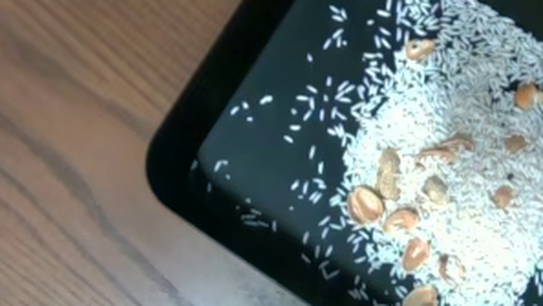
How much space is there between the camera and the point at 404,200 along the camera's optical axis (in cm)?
30.7

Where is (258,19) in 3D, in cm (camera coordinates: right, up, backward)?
(-0.5, 6.6, -30.7)

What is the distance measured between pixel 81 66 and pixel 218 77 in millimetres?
89

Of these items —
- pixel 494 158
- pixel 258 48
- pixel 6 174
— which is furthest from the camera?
pixel 6 174

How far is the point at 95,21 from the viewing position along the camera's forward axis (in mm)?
347

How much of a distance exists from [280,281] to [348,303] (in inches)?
1.50

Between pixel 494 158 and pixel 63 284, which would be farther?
pixel 63 284

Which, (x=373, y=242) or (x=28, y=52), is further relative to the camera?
(x=28, y=52)

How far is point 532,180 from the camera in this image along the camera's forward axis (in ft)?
0.96

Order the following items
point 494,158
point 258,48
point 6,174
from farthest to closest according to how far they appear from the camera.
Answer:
point 6,174, point 258,48, point 494,158

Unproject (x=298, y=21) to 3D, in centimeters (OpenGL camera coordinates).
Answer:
(1.6, 7.0, -32.7)

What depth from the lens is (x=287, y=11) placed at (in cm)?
32.8

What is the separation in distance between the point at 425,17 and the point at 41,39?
0.694ft

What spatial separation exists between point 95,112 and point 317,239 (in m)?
0.14

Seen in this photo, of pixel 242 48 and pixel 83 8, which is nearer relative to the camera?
pixel 242 48

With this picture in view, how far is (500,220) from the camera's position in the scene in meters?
0.29

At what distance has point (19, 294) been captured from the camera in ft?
1.12

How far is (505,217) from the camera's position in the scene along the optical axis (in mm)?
295

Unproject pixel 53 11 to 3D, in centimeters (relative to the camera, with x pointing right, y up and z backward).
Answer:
(-11.9, 7.7, -35.1)

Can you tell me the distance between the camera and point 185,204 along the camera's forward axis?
0.31 m

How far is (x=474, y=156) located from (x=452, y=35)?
6.5 centimetres

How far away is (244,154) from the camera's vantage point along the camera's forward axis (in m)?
0.33

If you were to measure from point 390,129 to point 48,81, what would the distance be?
7.52 inches
